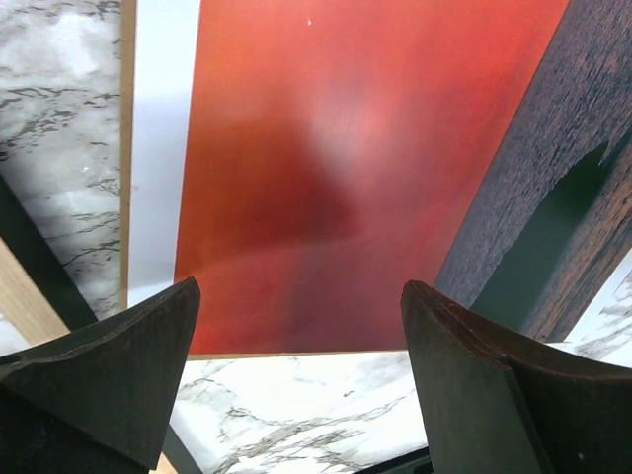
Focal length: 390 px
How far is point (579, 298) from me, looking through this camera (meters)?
About 0.255 m.

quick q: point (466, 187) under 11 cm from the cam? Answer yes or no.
No.

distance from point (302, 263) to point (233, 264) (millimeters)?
About 31 mm.

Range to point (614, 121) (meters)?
About 0.182 m.

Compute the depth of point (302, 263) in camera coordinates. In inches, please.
About 7.0 in.

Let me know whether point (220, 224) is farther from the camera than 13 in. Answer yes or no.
No.

